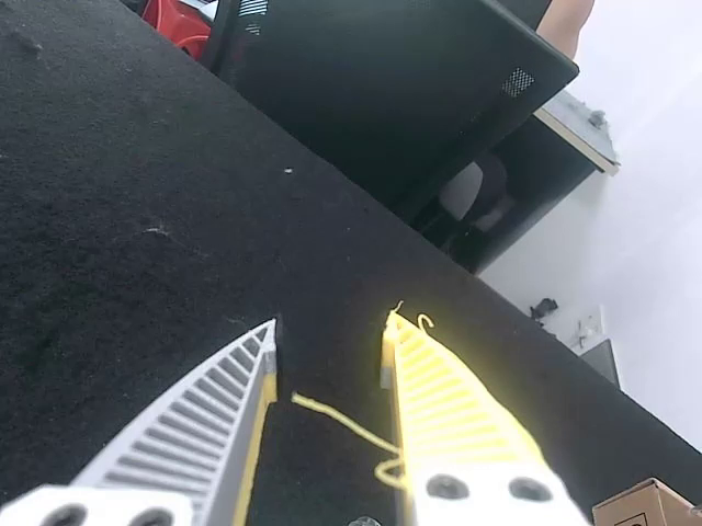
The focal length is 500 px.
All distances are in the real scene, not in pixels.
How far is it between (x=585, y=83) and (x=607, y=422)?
1582mm

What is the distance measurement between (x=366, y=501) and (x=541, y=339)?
0.953 feet

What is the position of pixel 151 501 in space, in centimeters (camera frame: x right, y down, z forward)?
(-2.6, 3.4, 7.0)

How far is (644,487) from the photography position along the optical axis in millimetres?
348

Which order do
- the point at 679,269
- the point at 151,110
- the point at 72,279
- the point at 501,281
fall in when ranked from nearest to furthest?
the point at 72,279 → the point at 151,110 → the point at 679,269 → the point at 501,281

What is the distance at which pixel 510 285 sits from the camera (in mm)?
2047

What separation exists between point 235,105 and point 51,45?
152 millimetres

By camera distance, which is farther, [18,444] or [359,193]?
[359,193]

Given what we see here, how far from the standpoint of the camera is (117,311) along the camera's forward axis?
0.861ft

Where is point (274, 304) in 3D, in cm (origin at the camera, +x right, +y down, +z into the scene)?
(-4.0, 3.1, 32.3)

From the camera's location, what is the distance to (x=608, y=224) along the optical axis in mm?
1755

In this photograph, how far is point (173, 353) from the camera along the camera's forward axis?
261 millimetres

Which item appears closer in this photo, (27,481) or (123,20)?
(27,481)

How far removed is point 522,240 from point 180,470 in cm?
203.4

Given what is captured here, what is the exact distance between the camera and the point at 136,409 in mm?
232

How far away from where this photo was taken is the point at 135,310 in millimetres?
268

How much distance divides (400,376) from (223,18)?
0.792 metres

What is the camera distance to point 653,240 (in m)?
1.676

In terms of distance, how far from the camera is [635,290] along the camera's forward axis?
1.688 m

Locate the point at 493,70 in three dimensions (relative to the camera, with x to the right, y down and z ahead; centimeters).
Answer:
(19.2, -23.0, 61.9)

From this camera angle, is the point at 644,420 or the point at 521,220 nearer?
the point at 644,420

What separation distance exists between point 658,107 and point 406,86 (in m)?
1.317

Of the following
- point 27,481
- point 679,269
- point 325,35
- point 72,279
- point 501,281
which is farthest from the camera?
point 501,281
